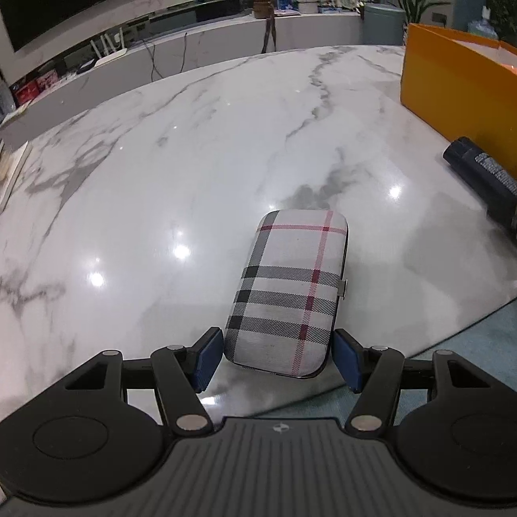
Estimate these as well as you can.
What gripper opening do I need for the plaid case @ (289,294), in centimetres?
6 centimetres, roughly.
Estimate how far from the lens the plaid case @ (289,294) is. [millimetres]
The depth is 155 millimetres.
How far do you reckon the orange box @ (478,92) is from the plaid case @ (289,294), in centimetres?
I'd say 27 centimetres.
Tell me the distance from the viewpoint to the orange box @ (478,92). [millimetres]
It's roughly 203 millimetres from the lens.
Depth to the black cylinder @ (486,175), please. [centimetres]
Approximately 21 centimetres.
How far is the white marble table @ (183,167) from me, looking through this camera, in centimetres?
I'd say 28 centimetres.
